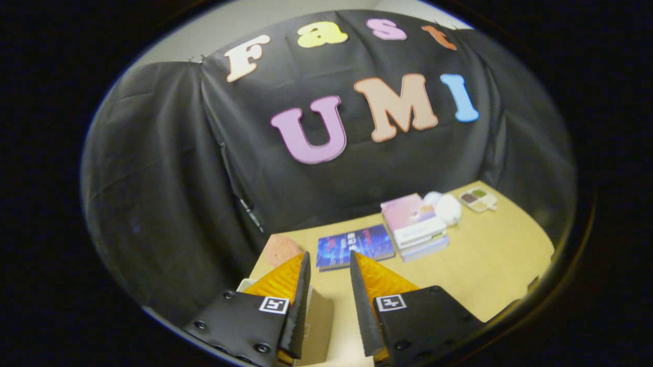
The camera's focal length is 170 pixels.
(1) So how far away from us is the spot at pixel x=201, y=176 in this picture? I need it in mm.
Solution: 609 millimeters
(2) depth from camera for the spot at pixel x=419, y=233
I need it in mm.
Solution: 408 millimeters
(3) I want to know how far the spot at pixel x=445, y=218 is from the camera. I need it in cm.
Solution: 45.1 centimeters
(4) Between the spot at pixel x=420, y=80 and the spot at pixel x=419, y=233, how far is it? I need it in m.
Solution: 0.703 meters
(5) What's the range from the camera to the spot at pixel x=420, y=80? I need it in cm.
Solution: 51.1 centimeters
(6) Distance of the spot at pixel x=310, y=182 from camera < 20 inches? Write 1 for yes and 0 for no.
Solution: 0
